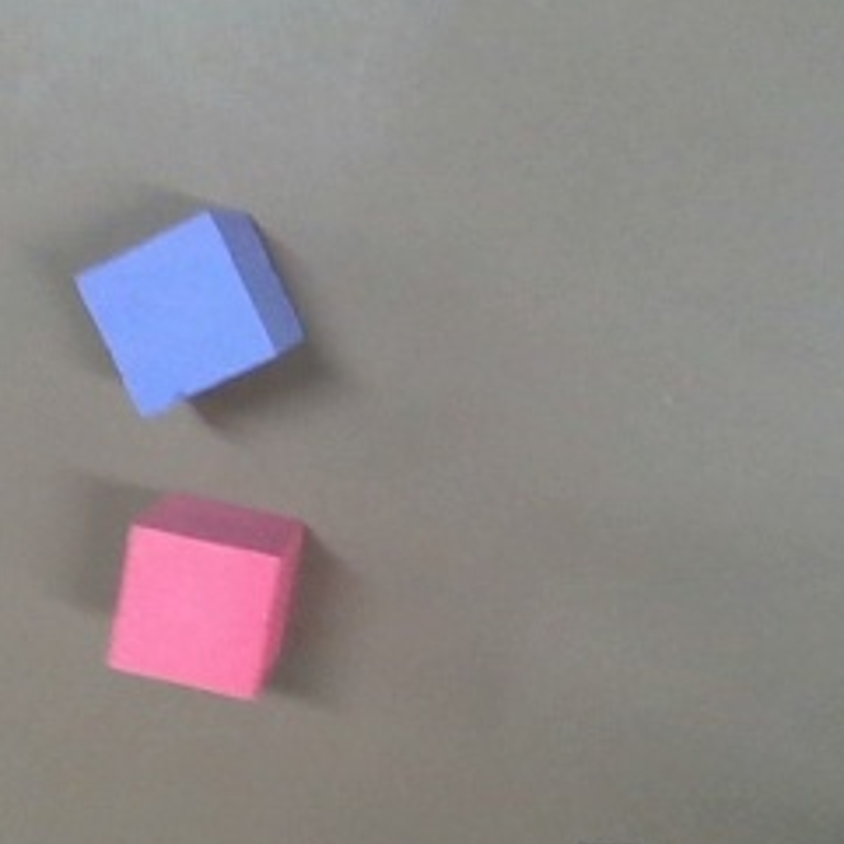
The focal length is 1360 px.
[request] Scanning this photo from top to bottom, which of the light blue block at pixel (194, 309) or the pink block at pixel (208, 579) do you reach last?
a. the light blue block
b. the pink block
[reply] b.
[request] Which side, right or left, should the arm veer to avoid clipping the light blue block at pixel (194, 309)?
a. right
b. left
[reply] a.
